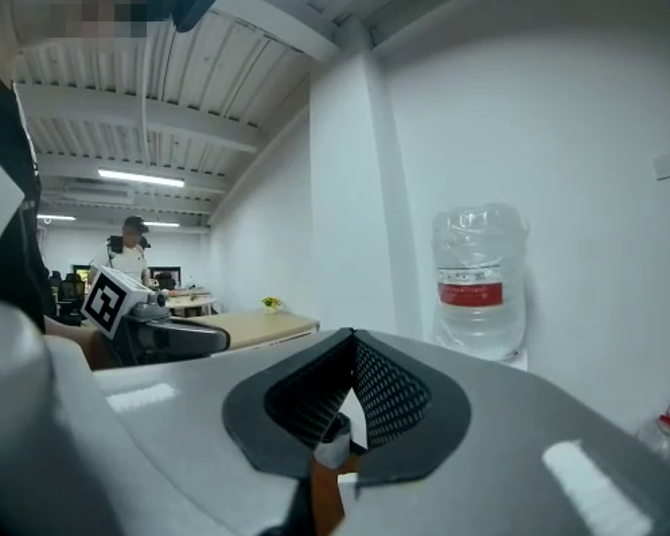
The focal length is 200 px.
(1) Is the bottle at pixel (475,284) farther from the camera than the point at (242,70), or is it the other way around?
A: the bottle at pixel (475,284)
B: the point at (242,70)
Solution: B
(2) Depth estimate for the point at (529,348), please.
A: 62.3 centimetres
B: 28.5 centimetres
Solution: A
(3) I'd like the distance from the camera to the point at (338,345).
A: 35.8 centimetres
B: 10.5 centimetres
C: 19.4 centimetres
Solution: B
(4) Between the point at (202,164) and the point at (197,148), which is nearer the lens?
A: the point at (202,164)
B: the point at (197,148)
Solution: B
(5) which is deeper the point at (242,69) or the point at (511,341)
A: the point at (511,341)
B: the point at (242,69)
Solution: B
(6) How much is the distance from the bottle at pixel (475,284) to the point at (202,164)?
A: 240.1 centimetres
B: 407.6 centimetres
C: 141.5 centimetres
Solution: B
